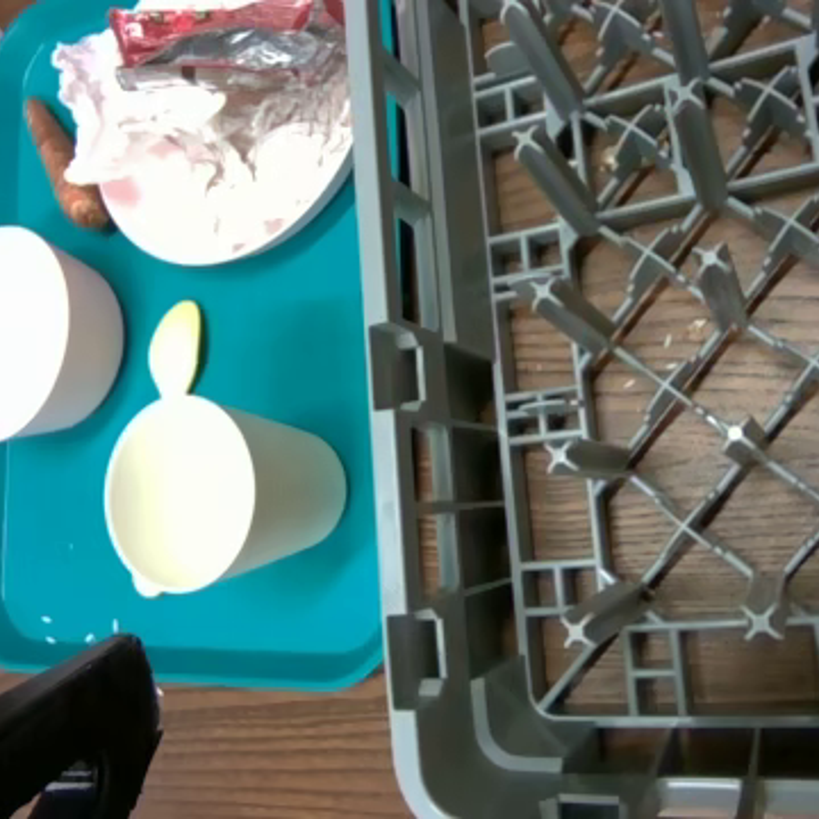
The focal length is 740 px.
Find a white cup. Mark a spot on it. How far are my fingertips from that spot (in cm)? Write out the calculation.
Where the fingertips would meet: pixel (501, 676), depth ≈ 9.5 cm
White cup: pixel (26, 328), depth ≈ 44.5 cm
Forward = object depth - fingertip depth = 44.5 - 9.5 = 35.0 cm
Right of the fingertips ≈ -29.0 cm
Down from the fingertips ≈ -8.2 cm
Distance = √(forward² + right² + down²) = √(35.0² + (-29.0)² + (-8.2)²) = 46.2 cm
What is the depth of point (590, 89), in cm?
32.5
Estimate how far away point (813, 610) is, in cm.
27.5
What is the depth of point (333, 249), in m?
0.380
